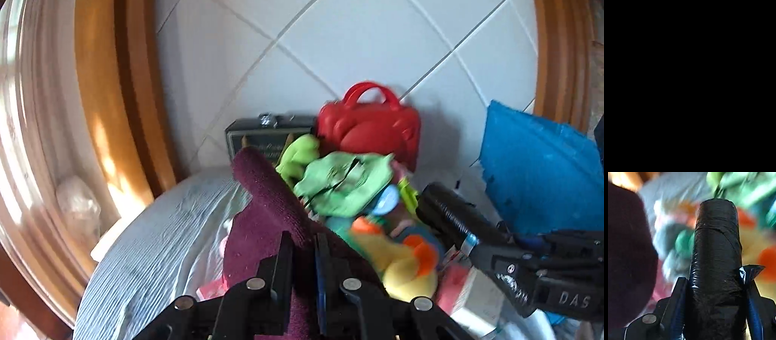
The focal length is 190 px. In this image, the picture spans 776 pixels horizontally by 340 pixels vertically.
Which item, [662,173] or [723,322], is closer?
[723,322]

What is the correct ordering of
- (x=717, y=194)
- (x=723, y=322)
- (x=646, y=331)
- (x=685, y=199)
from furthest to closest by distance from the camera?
(x=685, y=199) > (x=717, y=194) > (x=723, y=322) > (x=646, y=331)

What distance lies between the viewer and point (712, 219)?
0.462 feet

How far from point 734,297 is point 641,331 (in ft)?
0.183

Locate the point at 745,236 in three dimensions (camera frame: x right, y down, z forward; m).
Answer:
(0.069, -0.025, 0.237)

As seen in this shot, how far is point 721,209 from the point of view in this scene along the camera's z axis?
14.6 cm

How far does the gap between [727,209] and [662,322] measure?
0.102 metres

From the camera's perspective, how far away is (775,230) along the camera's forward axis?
0.323 meters

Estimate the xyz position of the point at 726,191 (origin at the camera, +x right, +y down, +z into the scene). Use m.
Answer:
(0.073, -0.139, 0.388)

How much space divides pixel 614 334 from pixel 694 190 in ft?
2.101

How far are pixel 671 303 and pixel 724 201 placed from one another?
0.321 ft

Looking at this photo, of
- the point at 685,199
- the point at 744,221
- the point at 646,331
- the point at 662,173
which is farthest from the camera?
the point at 662,173

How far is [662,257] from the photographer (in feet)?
1.086

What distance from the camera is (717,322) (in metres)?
0.096

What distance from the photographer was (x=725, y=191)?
38.9 cm

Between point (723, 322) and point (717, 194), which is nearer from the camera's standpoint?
point (723, 322)

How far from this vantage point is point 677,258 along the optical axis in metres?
0.307

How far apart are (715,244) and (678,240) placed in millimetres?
175

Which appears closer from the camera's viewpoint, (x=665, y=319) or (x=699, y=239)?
(x=665, y=319)

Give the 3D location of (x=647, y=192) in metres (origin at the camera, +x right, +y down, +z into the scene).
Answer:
(-0.200, -0.268, 0.773)

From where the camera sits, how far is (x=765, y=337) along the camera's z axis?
0.071 m

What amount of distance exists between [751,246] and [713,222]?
104 mm

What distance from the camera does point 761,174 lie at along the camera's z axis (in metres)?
0.367
